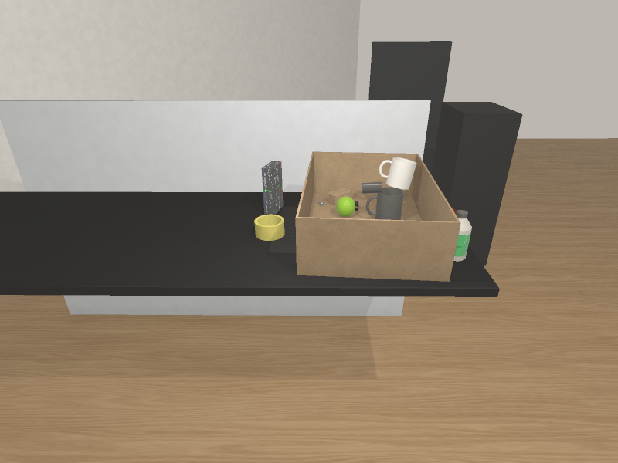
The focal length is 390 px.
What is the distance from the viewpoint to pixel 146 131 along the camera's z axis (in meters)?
1.677

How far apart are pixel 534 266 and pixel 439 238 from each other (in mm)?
1998

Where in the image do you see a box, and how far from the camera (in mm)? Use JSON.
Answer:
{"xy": [272, 187], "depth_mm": 1324}

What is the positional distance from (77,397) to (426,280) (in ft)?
5.105

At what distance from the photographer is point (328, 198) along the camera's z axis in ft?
4.783

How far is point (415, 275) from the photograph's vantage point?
1010 millimetres

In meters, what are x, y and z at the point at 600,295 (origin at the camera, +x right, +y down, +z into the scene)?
(1.717, 0.375, 2.284)

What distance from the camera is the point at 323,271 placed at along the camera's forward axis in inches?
40.42

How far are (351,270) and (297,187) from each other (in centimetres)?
84.2

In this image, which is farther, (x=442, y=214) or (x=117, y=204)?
(x=117, y=204)

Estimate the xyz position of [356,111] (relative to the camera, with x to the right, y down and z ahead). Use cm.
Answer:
(19.9, -50.4, 162.8)

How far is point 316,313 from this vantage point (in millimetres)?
2121

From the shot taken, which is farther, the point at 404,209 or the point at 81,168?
the point at 81,168

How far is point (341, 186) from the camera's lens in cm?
154.2

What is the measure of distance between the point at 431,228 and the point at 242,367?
122.7 cm

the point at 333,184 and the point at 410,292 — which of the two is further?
the point at 333,184

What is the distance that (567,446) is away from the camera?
1452 millimetres

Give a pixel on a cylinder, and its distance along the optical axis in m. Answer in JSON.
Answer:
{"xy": [371, 187], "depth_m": 1.262}

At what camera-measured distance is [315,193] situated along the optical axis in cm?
155.9
